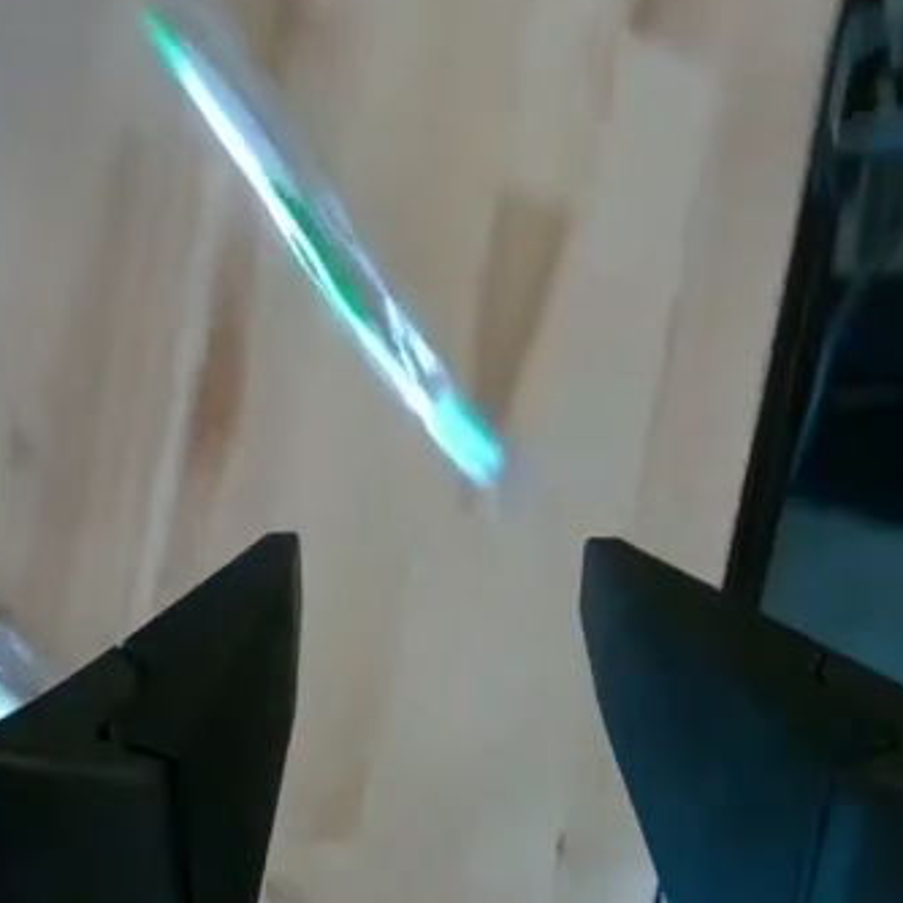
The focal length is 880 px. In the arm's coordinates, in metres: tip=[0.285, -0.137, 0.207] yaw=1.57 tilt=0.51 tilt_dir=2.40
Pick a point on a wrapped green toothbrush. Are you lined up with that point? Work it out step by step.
Wrapped green toothbrush: pixel (329, 242)
Going straight down, the gripper lands at: (182, 502)
Gap right in the picture ≈ 0.047 m
Gap up in the picture ≈ 0.088 m
Picture right, in the arm's axes = (cos(yaw), sin(yaw)) = (cos(1.57), sin(1.57)) = (0.001, 1.000)
Picture up, in the arm's axes = (-sin(yaw), cos(yaw)) = (-1.000, 0.001)
Move = gap right × picture right + gap up × picture up = 0.047 × (0.001, 1.000) + 0.088 × (-1.000, 0.001) = (-0.088, 0.047) m
Target = tip + move = (0.285, -0.137) + (-0.088, 0.047) = (0.197, -0.090) m
Length of the move = √((-0.088)² + 0.047²) = 0.100 m
Lined up (within 0.02 m)? 0.100 ≥ 0.02, so no
